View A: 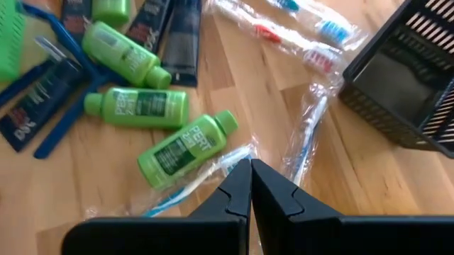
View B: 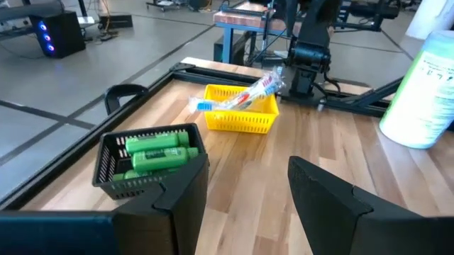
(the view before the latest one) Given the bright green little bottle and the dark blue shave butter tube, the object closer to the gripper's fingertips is the bright green little bottle.
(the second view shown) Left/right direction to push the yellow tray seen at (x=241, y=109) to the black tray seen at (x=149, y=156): left.
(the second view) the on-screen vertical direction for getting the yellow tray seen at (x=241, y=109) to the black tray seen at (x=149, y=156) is down
